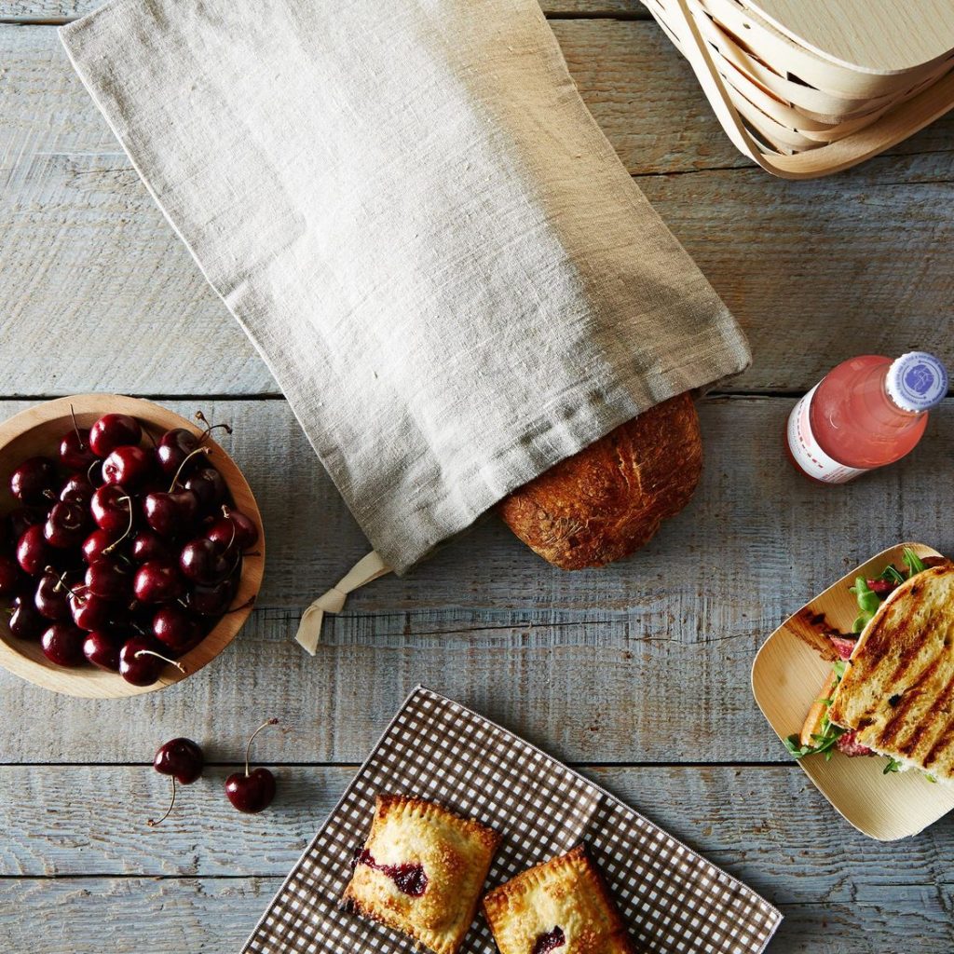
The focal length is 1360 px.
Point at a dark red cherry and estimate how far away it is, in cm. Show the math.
Location: (251, 783)
Endpoints: (246, 810), (264, 722)
Size in the image = sqrt((264 - 246)^2 + (810 - 722)^2) = 90 px
Physical size: about 5.0 cm
Distance from the camera = focal length * physical size / size in the image = 1360 * 5.0 / 90 = 75.6 cm
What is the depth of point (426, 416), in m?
0.719
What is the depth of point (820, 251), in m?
0.782
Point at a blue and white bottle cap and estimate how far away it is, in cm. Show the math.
Location: (917, 382)
Endpoints: (892, 400), (943, 362)
Size in the image = sqrt((943 - 892)^2 + (400 - 362)^2) = 64 px
Physical size: about 3.0 cm
Distance from the camera = focal length * physical size / size in the image = 1360 * 3.0 / 64 = 63.8 cm
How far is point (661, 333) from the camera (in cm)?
71.5
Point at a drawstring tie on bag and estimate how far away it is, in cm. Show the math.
Location: (338, 598)
Endpoints: (296, 641), (379, 554)
Size in the image = sqrt((379 - 296)^2 + (641 - 554)^2) = 120 px
Physical size: about 6.7 cm
Distance from the camera = focal length * physical size / size in the image = 1360 * 6.7 / 120 = 75.9 cm
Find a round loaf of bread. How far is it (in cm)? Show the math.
Location: (611, 490)
Endpoints: (527, 546), (698, 431)
Size in the image = sqrt((698 - 527)^2 + (546 - 431)^2) = 206 px
Physical size: about 10.7 cm
Distance from the camera = focal length * physical size / size in the image = 1360 * 10.7 / 206 = 70.6 cm
